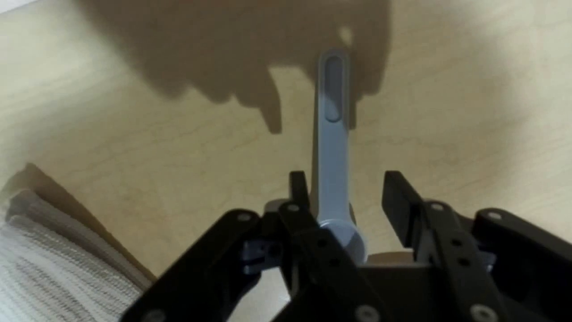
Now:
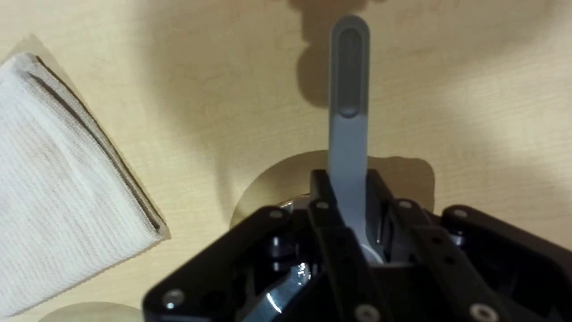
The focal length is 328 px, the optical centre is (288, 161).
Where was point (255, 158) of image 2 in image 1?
hidden
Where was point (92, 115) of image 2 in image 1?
[118, 249]
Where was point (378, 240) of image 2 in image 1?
on the gripper
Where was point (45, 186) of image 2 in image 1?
out of view
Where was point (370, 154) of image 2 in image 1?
hidden
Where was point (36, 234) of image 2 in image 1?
out of view
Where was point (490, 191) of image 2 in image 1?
out of view
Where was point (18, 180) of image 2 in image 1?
out of view
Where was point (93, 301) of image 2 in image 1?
out of view
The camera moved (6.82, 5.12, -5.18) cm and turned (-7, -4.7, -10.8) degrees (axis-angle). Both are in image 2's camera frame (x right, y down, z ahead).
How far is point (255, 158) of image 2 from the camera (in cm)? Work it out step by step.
Match in image 1: hidden, so can't triangulate
Depth ~ 29.3 cm
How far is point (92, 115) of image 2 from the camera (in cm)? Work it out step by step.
Match in image 1: (118, 249)
Lens distortion: small
Without the rotation = (118, 249) rotated by (7, 4.7, 10.8) degrees = (145, 176)
Parallax in y = 176 - 115 = 61 px
Pixels from centre = 176 - 161 = 15 px
Depth = (focal length * move down - pixels from centre * move ahead) / parallax = (328 * 5.12 - 15 * (-5.18)) / 61 = (1679.36 - (-77.7)) / 61 = 1757.06 / 61 = 28.8 cm
